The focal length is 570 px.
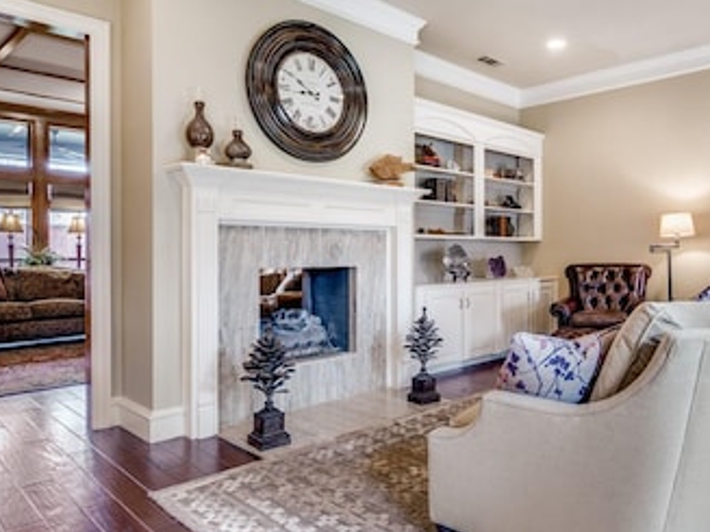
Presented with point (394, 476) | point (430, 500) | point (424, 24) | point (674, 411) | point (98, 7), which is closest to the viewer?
point (674, 411)

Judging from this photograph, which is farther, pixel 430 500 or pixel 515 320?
pixel 515 320

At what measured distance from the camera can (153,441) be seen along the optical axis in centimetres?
344

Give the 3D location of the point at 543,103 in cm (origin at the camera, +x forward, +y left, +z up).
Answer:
(598, -211, 180)

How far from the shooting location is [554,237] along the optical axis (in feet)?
19.5

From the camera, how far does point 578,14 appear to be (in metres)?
4.07

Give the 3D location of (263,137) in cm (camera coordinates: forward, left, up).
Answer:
(379, 54, 82)

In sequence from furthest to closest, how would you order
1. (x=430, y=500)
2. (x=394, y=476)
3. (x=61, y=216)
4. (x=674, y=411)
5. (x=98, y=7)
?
(x=61, y=216) → (x=98, y=7) → (x=394, y=476) → (x=430, y=500) → (x=674, y=411)

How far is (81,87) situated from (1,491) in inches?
231

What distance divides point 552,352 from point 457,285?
3202mm

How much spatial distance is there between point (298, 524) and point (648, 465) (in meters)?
1.43

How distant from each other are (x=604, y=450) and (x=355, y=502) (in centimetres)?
131

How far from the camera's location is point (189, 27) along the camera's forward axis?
351 centimetres

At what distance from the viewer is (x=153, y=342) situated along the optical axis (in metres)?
3.49

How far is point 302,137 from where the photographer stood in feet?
12.9

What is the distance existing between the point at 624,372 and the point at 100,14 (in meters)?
3.60

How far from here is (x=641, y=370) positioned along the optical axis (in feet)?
4.86

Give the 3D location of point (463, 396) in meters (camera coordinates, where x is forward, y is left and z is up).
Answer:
(4.12, -0.82, -0.95)

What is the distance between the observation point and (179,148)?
11.5ft

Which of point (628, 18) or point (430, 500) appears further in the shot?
point (628, 18)

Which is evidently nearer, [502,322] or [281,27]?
[281,27]

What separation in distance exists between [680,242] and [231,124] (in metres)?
3.96

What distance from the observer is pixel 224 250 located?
12.0ft
